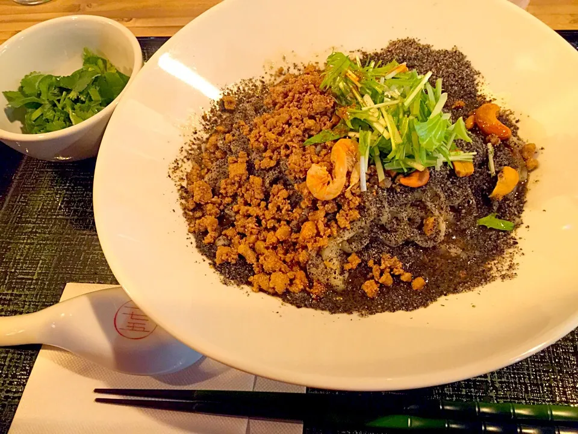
the cashew nut at 491,121 distance to camera (inches):
13
closest to lens, the spot at pixel 87,220 or the spot at pixel 100,198:
spot at pixel 100,198
farther one between the spot at pixel 429,366 and the green herb garnish at 395,115:
green herb garnish at 395,115
the shrimp at 324,178 camera depth (inches):
11
the spot at pixel 44,62 distance to camera (inches):
15
